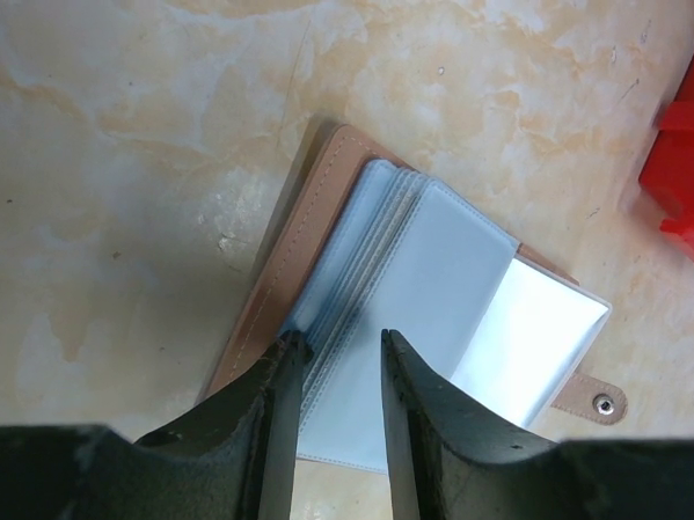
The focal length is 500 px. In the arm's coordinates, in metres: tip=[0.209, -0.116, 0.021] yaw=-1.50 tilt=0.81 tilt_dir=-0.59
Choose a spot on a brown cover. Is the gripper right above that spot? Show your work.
Brown cover: pixel (350, 149)
Going straight down, the gripper lands at: (337, 341)
Offset right in the image ≈ 0.007 m
Offset up in the image ≈ 0.056 m
Image right, in the arm's axes = (cos(yaw), sin(yaw)) = (cos(-1.50), sin(-1.50)) = (0.071, -0.997)
Image up, in the arm's axes = (-sin(yaw), cos(yaw)) = (0.997, 0.071)
Move = offset right · image right + offset up · image up = 0.007 · (0.071, -0.997) + 0.056 · (0.997, 0.071) = (0.056, -0.003) m
Goal = tip + move = (0.209, -0.116) + (0.056, -0.003) = (0.265, -0.119) m
Distance to move = √(0.056² + (-0.003)²) = 0.056 m
Lined up (within 0.02 m)? 0.056 ≥ 0.02, so no
